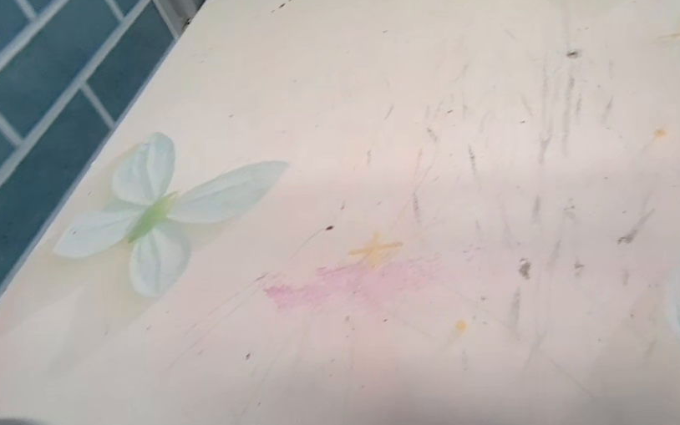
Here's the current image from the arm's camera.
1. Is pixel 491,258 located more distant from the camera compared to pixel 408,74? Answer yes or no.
no
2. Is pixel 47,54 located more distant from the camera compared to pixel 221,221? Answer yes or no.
yes
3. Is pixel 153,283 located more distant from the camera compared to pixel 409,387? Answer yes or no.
yes
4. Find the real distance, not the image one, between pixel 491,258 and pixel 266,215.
107 millimetres
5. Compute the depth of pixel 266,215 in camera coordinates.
268 millimetres
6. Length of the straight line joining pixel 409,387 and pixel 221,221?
122 millimetres
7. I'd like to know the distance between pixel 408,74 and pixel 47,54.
238 millimetres
